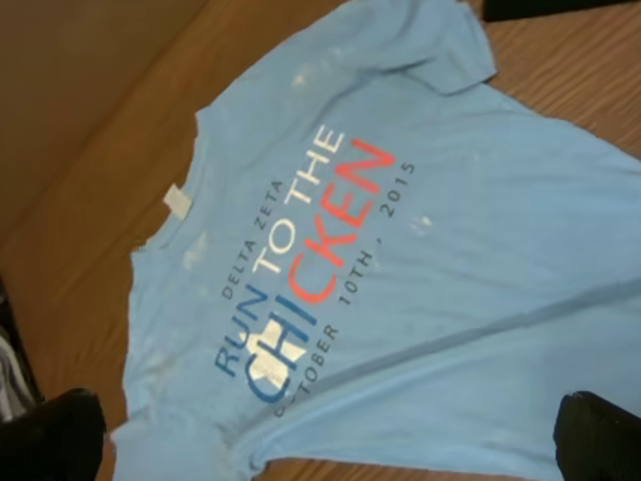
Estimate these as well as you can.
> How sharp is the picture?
The picture is somewhat soft and blurry, though the large printed letters can still be read.
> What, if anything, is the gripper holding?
The gripper doesn't appear to be holding anything; its dark fingertips are apart at the lower edges of the view.
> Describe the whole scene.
A light blue T-shirt with printed lettering and some pale stains is spread out on a brown wood-grain surface. Two dark gripper fingertips show at the lower left and lower right, and part of a black object is visible at the top edge.
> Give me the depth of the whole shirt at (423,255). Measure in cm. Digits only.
47.9
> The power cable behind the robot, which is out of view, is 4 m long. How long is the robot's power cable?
The power cable is 4 m long.
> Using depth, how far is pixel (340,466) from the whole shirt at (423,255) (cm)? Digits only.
23.1
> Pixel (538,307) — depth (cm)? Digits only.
43.0
